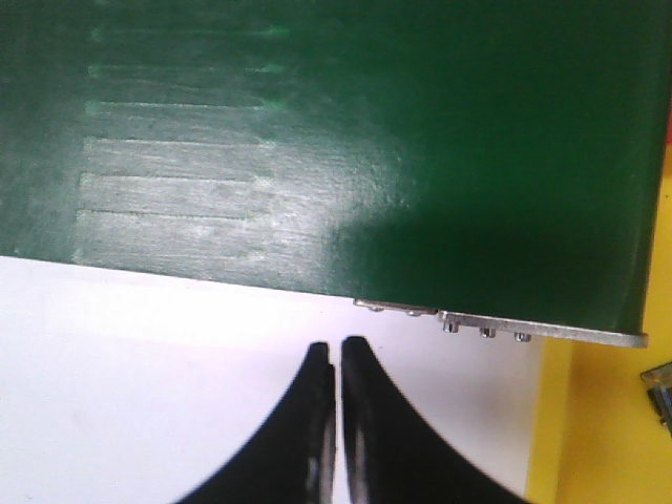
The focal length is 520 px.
<question>Guess how far point [534, 355] is from the lens. (in centimetres) Format: JSON</question>
<answer>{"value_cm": 26.8}</answer>
<question>Need the closer of point [113, 215] and point [600, 431] to the camera. Format: JSON</question>
<answer>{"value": "point [113, 215]"}</answer>
<question>Measure point [618, 457] to point [219, 413], straight line. (in centimetres) Format: JSON</question>
<answer>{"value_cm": 20.7}</answer>
